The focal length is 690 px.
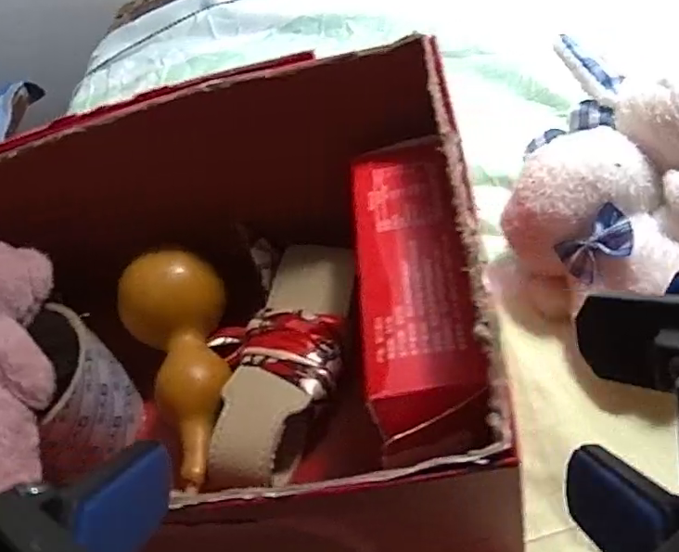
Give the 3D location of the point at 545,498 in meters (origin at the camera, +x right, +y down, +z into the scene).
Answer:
(0.090, 0.098, 0.284)

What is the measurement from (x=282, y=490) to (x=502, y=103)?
0.336m

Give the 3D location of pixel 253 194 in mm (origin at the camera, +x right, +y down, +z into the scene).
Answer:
(-44, -41, 349)

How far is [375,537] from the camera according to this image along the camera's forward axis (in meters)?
0.212

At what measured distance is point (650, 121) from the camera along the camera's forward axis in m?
0.288

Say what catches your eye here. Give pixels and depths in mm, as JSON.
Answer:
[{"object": "torn red cardboard box", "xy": [354, 530], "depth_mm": 204}]

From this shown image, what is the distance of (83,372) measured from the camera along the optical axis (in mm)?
310

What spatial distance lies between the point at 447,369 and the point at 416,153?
4.54 inches

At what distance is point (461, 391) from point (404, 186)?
0.104 m

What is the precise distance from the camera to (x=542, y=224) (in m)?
0.312

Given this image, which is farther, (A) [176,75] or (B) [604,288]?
(A) [176,75]

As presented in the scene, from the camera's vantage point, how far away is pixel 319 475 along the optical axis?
312 millimetres

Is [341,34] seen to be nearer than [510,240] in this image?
No

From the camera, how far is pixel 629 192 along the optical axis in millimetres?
294

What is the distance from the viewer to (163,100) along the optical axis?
0.305 metres

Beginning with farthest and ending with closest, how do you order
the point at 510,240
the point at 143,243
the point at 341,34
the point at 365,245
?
the point at 341,34 > the point at 143,243 > the point at 510,240 > the point at 365,245

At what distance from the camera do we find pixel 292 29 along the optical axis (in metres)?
0.554

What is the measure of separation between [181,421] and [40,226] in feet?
0.446
